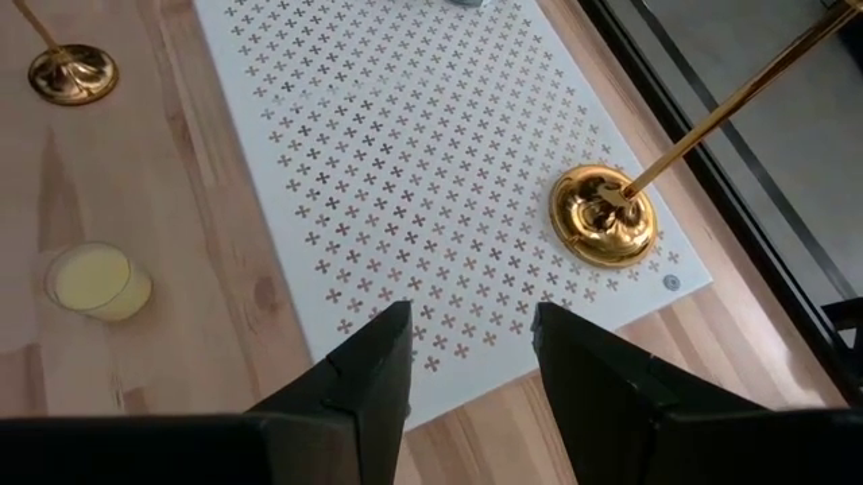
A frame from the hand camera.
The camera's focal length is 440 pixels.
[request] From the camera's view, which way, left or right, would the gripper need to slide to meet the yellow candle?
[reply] left
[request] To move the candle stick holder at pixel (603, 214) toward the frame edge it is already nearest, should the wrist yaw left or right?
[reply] left
